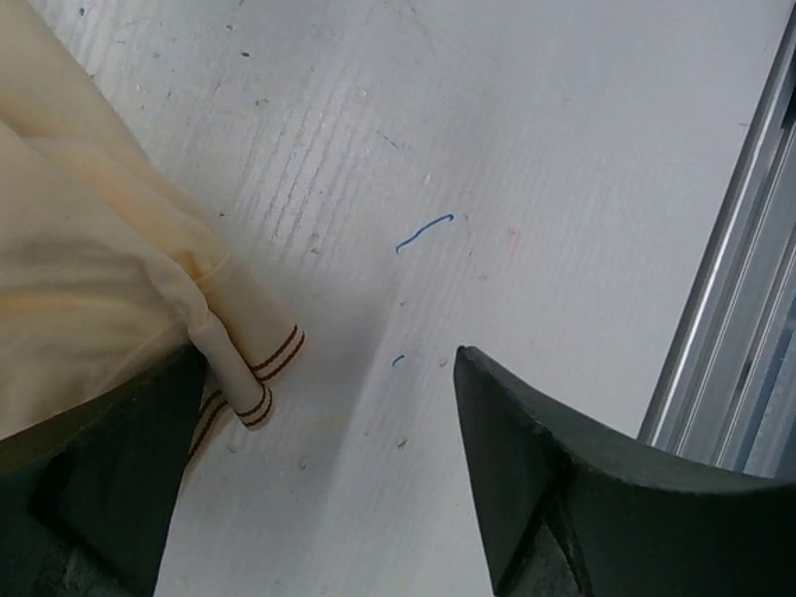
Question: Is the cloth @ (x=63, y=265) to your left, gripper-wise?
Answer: Yes.

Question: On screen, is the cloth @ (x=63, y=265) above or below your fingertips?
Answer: Above.

